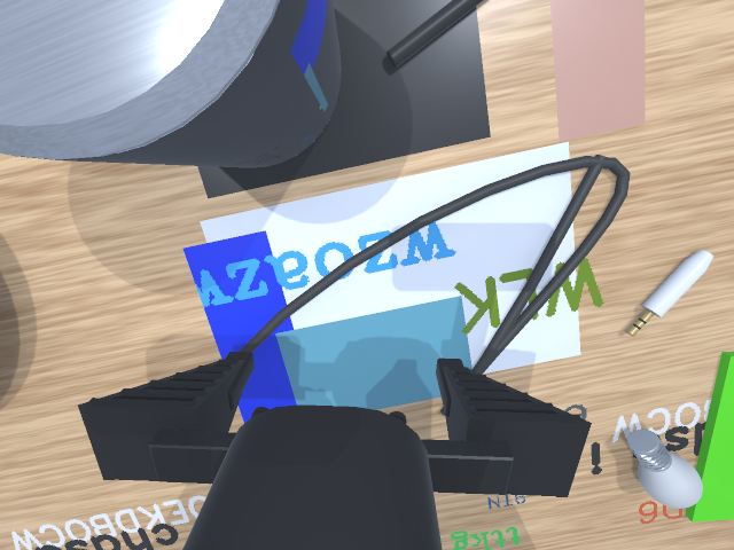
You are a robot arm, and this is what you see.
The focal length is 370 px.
**Question:** How do the can @ (166, 79) and the bulb @ (664, 471) compare, which is closer to the camera?
1) the can
2) the bulb
**Answer:** 1

**Question:** Please compute the straight-line distance between the bulb @ (664, 471) and the plug @ (673, 288).
1) 9.0 cm
2) 4.4 cm
3) 18.4 cm
**Answer:** 1

**Question:** Can you tell me whether the plug @ (673, 288) or pixel (16, 509) is closer to the camera?
1) the plug @ (673, 288)
2) pixel (16, 509)
**Answer:** 1

**Question:** Distance, the can @ (166, 79) to pixel (151, 195)?
1) 4.7 cm
2) 12.9 cm
3) 7.7 cm
**Answer:** 2

**Question:** Estimate the distance from the camera to pixel (712, 532).
1) 64.2 cm
2) 12.5 cm
3) 37.2 cm
4) 21.5 cm
**Answer:** 4

**Question:** Need the farther of pixel (26, 290) and pixel (630, 38) from the camera.
1) pixel (630, 38)
2) pixel (26, 290)
**Answer:** 2

**Question:** Quick sanity check: pixel (151, 195) more than 34 cm out from the camera?
1) No
2) Yes
**Answer:** 1

